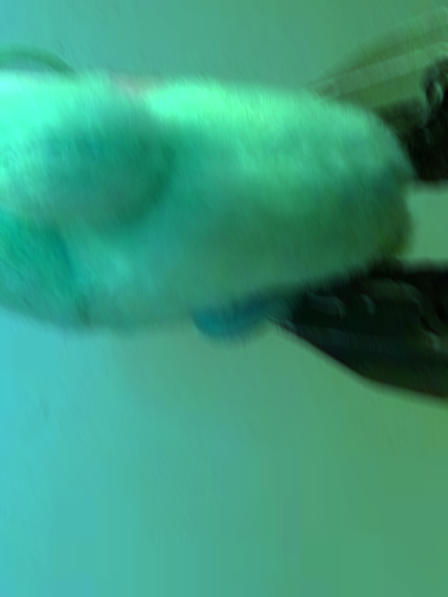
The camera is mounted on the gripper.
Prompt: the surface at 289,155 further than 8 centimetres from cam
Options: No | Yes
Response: No

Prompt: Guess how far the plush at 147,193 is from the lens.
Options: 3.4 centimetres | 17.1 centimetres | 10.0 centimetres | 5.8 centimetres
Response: 5.8 centimetres

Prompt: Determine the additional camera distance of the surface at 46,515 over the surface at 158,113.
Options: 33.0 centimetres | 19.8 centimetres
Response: 19.8 centimetres

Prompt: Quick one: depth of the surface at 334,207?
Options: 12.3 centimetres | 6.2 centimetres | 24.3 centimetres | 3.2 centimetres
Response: 6.2 centimetres

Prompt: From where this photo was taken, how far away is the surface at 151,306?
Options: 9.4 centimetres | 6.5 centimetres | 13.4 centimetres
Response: 6.5 centimetres

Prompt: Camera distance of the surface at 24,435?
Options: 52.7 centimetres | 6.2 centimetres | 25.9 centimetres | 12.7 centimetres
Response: 25.9 centimetres

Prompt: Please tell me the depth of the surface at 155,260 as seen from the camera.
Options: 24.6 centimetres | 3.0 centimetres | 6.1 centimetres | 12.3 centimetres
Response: 6.1 centimetres

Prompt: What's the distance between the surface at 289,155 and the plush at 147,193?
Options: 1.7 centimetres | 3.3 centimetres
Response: 1.7 centimetres

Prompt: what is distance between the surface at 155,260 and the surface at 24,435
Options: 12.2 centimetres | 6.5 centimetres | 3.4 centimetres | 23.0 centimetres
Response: 23.0 centimetres

